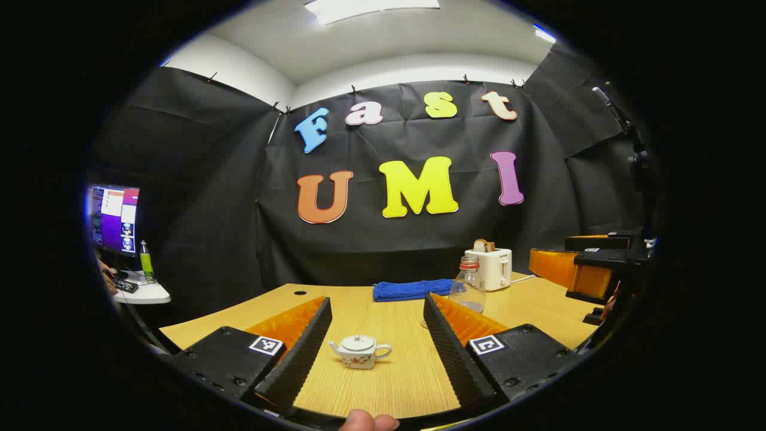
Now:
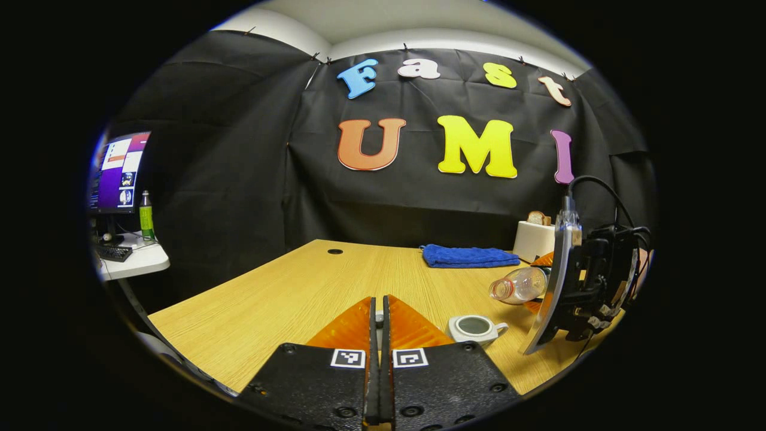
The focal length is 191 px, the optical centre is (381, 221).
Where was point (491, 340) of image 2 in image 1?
[366, 355]
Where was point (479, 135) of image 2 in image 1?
[417, 176]
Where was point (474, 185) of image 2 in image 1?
[417, 225]
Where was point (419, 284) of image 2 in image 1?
[359, 316]
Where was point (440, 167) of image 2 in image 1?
[384, 214]
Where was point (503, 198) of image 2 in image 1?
[447, 232]
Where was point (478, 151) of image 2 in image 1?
[418, 193]
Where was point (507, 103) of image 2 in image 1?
[446, 134]
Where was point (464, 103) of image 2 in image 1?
[403, 145]
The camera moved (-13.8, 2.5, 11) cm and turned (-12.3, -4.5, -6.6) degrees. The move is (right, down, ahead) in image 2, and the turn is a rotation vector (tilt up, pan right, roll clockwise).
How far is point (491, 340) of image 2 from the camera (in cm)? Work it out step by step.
In image 1: (366, 355)
Lens distortion: too large to triangulate
Depth ≈ 13.5 cm
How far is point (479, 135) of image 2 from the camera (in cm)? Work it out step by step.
In image 1: (417, 176)
Lens distortion: too large to triangulate
Depth ≈ 64.1 cm
